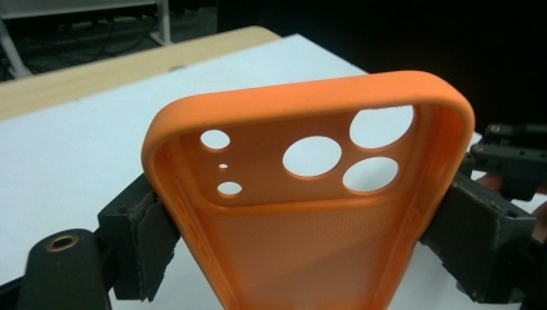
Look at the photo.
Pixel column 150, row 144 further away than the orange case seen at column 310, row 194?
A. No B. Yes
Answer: A
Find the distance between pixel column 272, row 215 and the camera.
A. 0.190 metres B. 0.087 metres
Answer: B
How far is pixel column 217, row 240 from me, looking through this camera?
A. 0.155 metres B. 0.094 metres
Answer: B
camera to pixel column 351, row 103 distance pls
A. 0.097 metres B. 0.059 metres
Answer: B
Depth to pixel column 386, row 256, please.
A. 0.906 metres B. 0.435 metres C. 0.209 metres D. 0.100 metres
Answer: D
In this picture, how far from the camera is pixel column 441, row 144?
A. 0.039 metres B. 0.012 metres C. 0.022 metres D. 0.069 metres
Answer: D
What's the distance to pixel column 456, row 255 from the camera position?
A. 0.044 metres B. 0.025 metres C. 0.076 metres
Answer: C
